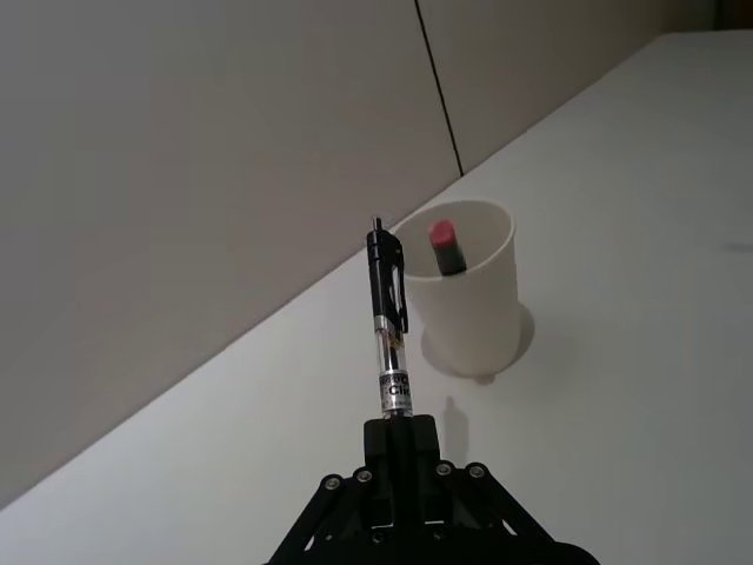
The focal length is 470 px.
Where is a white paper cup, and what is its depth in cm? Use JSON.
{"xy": [468, 311], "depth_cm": 29.4}
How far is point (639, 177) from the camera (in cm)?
44.1
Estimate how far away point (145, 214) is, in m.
0.398
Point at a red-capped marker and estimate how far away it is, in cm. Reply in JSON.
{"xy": [451, 261], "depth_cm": 28.0}
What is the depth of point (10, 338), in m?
0.376
